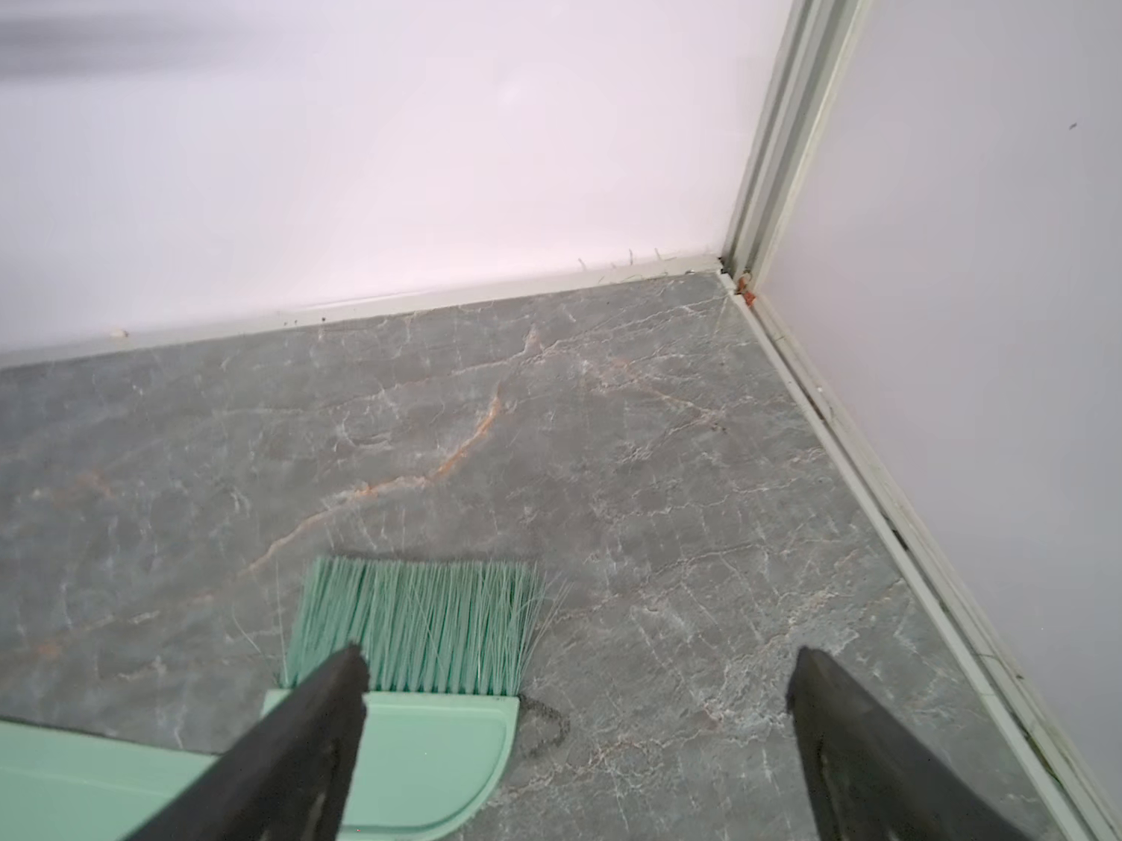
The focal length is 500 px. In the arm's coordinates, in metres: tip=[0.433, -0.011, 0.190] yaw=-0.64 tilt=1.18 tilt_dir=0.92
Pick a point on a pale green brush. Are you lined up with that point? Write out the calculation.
Pale green brush: pixel (437, 622)
Going straight down, the gripper lands at: (568, 785)
Offset right in the picture ~ -0.070 m
Offset up in the picture ~ 0.067 m
Picture right, in the arm's axes = (cos(yaw), sin(yaw)) = (cos(-0.64), sin(-0.64)) = (0.802, -0.597)
Picture up, in the arm's axes = (-sin(yaw), cos(yaw)) = (0.597, 0.802)
Move = offset right * picture right + offset up * picture up = -0.070 * (0.802, -0.597) + 0.067 * (0.597, 0.802) = (-0.016, 0.096) m
Target = tip + move = (0.433, -0.011) + (-0.016, 0.096) = (0.417, 0.085) m
Length of the move = sqrt((-0.016)**2 + 0.096**2) = 0.097 m
Lined up (within 0.02 m)? 0.097 >= 0.02, so no
